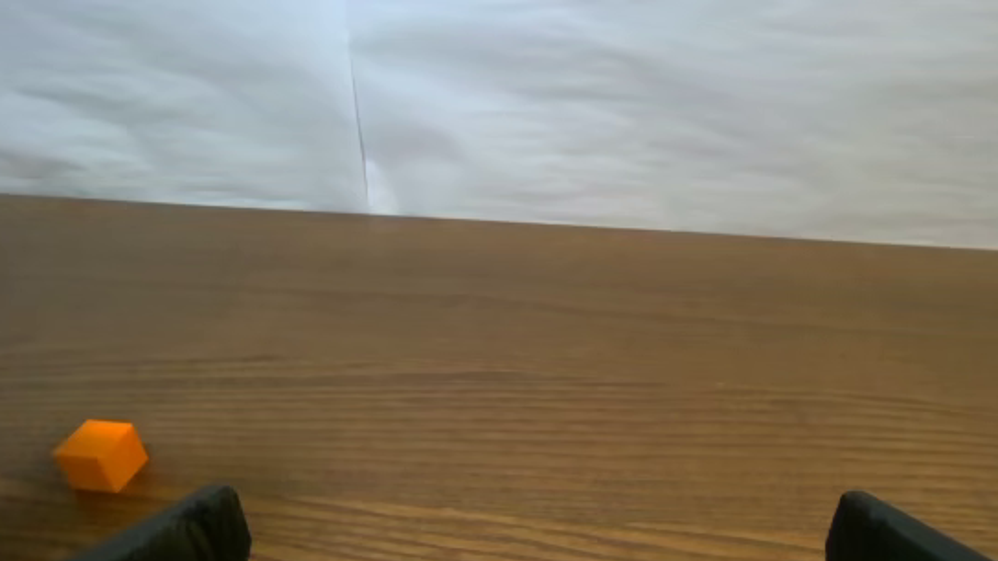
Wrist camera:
Q: What left-right shift would put the TCP in line with the orange cube (millimetres)? Digits only. Use signs: + is left.
A: 229
Q: What is the depth gap between the gripper fingertips and the orange cube, along the approach direction only (millimetres)? Digits only.
A: 165
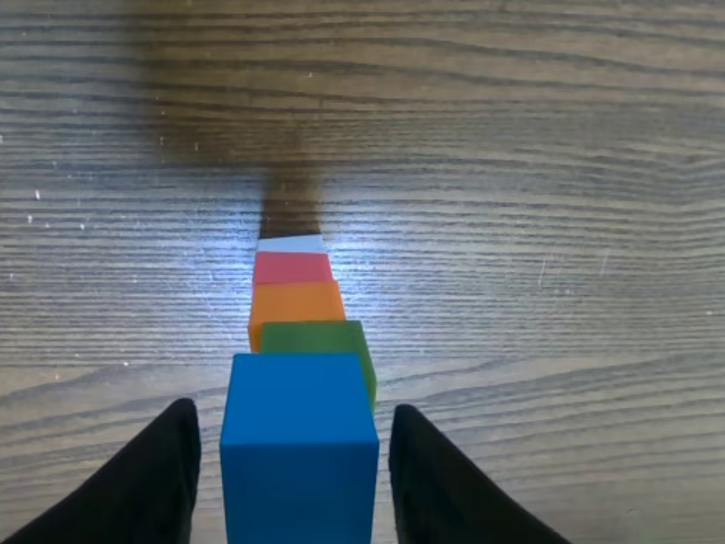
Q: What left-right shift would put the TCP in line with the orange cube located at (310, 299) (millimetres)? Digits only. Count left as positive.
A: -4
Q: What is the depth gap between the gripper fingertips and the orange cube located at (310, 299), along the approach direction only (millimetres)? Digits only.
A: 52
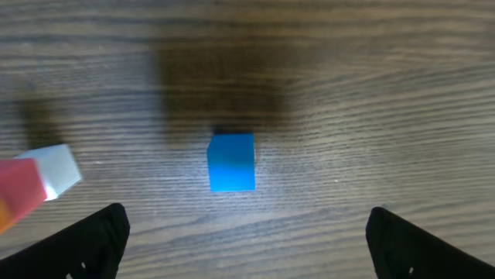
Q: What left-right shift would put the TCP in line with the smooth blue cube (millimetres)? Digits only. Positive means left.
A: 10
Q: What is the depth gap between the gripper fingertips and the smooth blue cube, along the approach direction only (millimetres)? Digits only.
A: 49
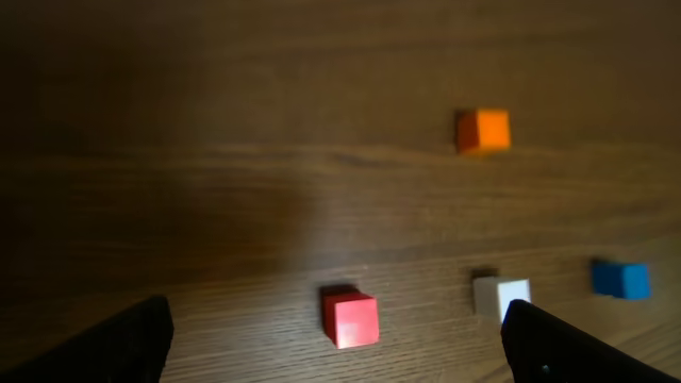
Q: What left-right shift would put the TCP in line with the blue cube located at (620, 280) (millimetres)? Digits only. Use signs: + is left.
A: -216
Q: What is the depth gap between the gripper fingertips and the red cube located at (351, 309), along the approach direction only (millimetres)? Digits only.
A: 82
